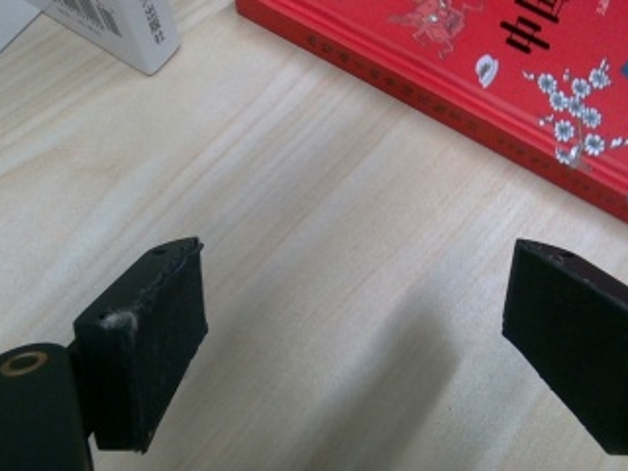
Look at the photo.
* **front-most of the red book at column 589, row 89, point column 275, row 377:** point column 275, row 377
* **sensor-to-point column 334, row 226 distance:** 0.126 m
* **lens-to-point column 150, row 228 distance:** 0.121 m
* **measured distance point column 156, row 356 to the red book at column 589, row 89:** 0.151 m
